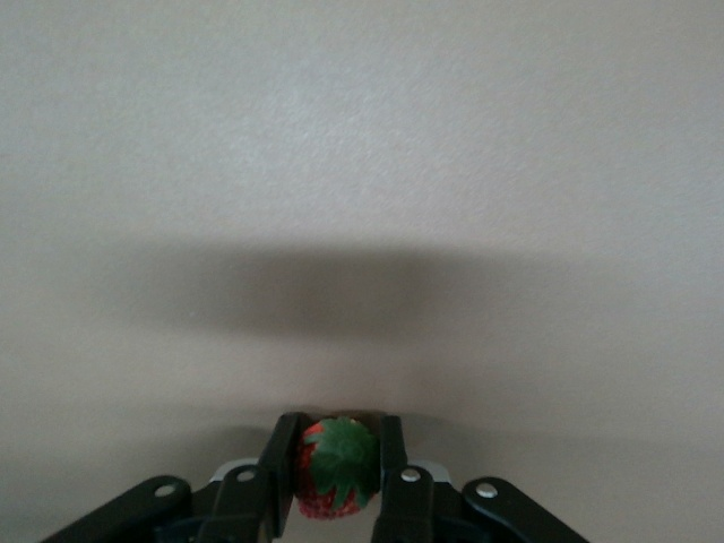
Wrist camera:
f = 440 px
So how far away from us is the spot at column 543, row 395 in this picture? Use a full sentence. In this image, the depth of the spot at column 543, row 395 is roughly 0.158 meters.
Check: the spot at column 147, row 335 nearer than 0.11 meters to camera? (yes/no) No
Depth estimate for the spot at column 96, row 484, please. Use a full sentence. The camera is separated from the spot at column 96, row 484 by 0.158 meters.
